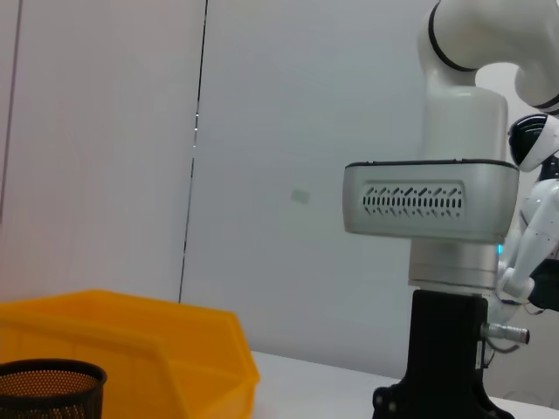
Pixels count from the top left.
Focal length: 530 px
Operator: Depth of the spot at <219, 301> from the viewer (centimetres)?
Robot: That's 92cm.
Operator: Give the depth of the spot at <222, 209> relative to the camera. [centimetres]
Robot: It's about 92cm away.
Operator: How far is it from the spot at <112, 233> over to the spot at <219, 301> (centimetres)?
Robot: Somewhere around 26cm.
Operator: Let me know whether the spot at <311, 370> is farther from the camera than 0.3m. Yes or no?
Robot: yes
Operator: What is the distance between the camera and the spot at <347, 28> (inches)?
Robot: About 35in from the camera.
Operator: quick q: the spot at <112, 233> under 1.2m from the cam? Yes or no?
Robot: yes
